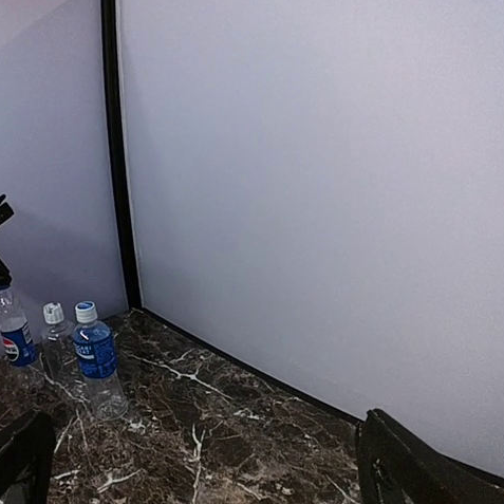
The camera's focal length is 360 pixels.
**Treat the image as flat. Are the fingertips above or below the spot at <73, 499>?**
above

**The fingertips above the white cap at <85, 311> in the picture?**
no

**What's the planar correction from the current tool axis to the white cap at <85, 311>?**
left 17.8 centimeters, down 21.0 centimeters

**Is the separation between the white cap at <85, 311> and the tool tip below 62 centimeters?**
yes

